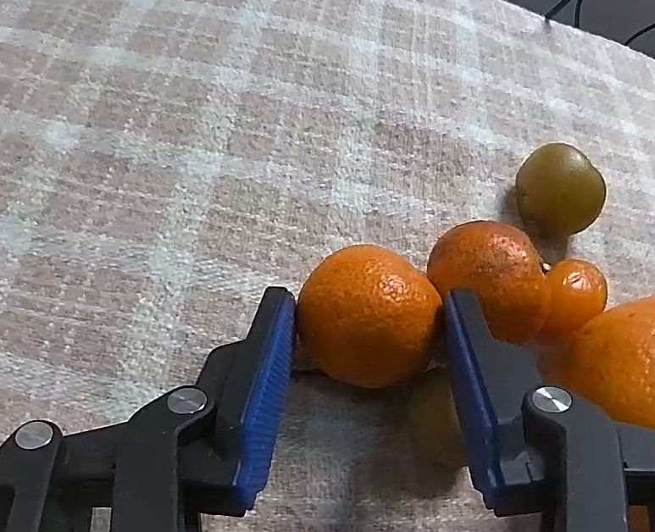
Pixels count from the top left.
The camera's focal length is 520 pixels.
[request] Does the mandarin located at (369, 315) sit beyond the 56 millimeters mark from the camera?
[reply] yes
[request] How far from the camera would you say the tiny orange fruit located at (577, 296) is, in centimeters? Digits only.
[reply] 14.5
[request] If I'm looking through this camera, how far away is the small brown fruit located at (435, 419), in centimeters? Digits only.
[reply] 12.1
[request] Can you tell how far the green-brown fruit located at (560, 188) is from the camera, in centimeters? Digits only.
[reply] 16.1
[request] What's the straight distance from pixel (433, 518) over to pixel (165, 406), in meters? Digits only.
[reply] 0.077
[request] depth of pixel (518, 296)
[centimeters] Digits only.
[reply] 12.8
